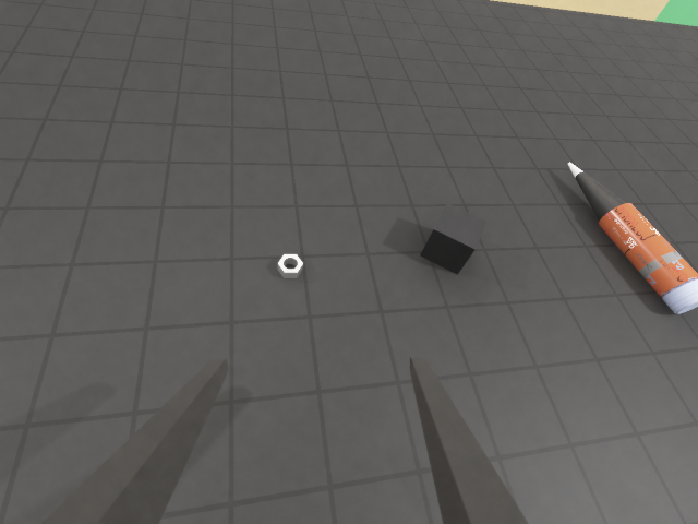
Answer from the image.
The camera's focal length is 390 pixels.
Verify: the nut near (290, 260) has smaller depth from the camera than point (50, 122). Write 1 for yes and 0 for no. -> 1
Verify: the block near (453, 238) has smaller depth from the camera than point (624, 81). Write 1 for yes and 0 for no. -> 1
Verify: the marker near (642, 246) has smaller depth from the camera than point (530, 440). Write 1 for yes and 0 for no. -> 0
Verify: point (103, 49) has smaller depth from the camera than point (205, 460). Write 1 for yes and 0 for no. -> 0
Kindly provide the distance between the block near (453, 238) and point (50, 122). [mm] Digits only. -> 215
